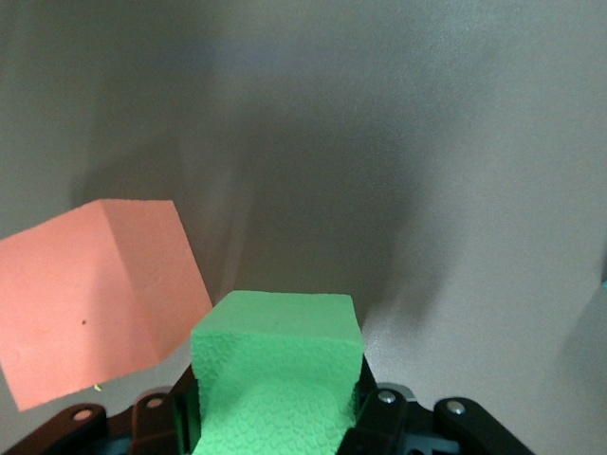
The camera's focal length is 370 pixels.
Q: Depth ordering question: the spot at column 82, row 105 in front of the green block @ column 275, row 374 relative to the camera? Reply YES or NO.
A: NO
Q: does the orange block @ column 96, row 295 sit further than 21 centimetres away from the lens
Reply YES or NO.
A: NO
Q: Tell me how far into the scene the spot at column 204, row 26 sits, measured from the camera. Reply in plain English.
A: The depth at the spot at column 204, row 26 is 17.7 centimetres.
Q: If I'm looking through this camera, how far away is the spot at column 125, row 81? Reply in plain English.
A: The distance from the camera to the spot at column 125, row 81 is 18.2 centimetres.
